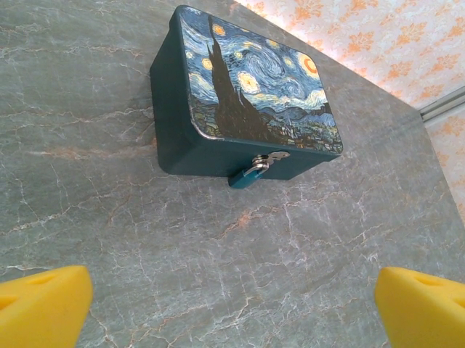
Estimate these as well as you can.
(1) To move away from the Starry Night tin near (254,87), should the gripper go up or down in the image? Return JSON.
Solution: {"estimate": "down"}
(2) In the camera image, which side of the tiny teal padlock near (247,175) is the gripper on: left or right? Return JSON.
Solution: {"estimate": "left"}
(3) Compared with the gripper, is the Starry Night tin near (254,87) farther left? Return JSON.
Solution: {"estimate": false}
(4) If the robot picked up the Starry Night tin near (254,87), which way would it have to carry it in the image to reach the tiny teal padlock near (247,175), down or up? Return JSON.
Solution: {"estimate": "down"}
